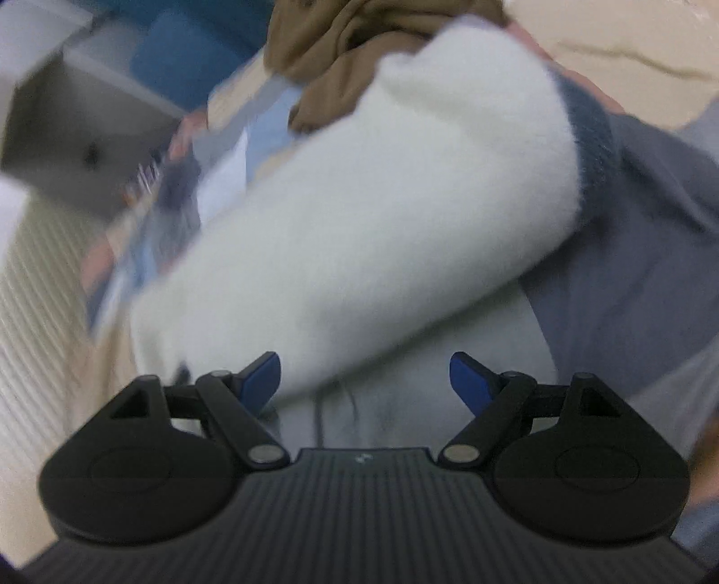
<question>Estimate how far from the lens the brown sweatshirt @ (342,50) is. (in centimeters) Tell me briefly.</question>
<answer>The camera is separated from the brown sweatshirt @ (342,50) by 35.6 centimeters.</answer>
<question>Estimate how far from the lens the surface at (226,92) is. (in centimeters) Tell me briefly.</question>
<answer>The camera is separated from the surface at (226,92) by 72.8 centimeters.</answer>
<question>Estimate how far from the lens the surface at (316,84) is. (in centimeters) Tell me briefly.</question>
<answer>The camera is separated from the surface at (316,84) by 36.8 centimeters.</answer>
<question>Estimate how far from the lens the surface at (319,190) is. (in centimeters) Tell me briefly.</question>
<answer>The camera is separated from the surface at (319,190) by 20.6 centimeters.</answer>
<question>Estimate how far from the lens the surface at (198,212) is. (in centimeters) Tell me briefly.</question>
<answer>The camera is separated from the surface at (198,212) by 60.3 centimeters.</answer>
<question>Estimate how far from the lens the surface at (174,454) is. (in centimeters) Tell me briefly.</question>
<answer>The camera is separated from the surface at (174,454) by 5.0 centimeters.</answer>
